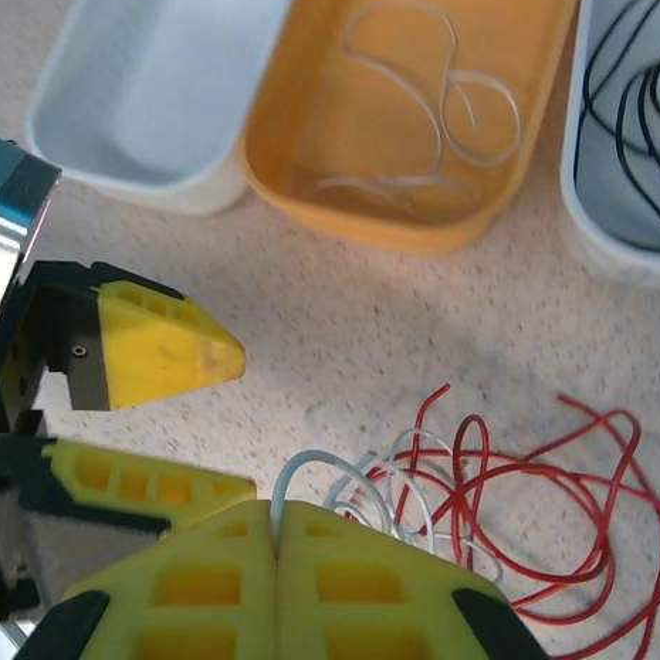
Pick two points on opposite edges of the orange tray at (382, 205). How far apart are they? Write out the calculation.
Physical span: about 16.3 cm
Opposite edges: (272, 54), (538, 131)
Span in pixels = sqrt((538 - 272)^2 + (131 - 54)^2) = 277 px
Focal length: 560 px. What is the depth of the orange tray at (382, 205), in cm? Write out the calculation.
Depth = focal length * physical span / span in pixels = 560 * 16.3 / 277 = 33.0 cm
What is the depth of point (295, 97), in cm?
37.7
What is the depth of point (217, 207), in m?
0.38
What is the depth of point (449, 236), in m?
0.29
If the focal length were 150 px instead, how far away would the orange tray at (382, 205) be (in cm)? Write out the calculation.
Depth = focal length * physical span / span in pixels = 150 * 16.3 / 277 = 8.8 cm
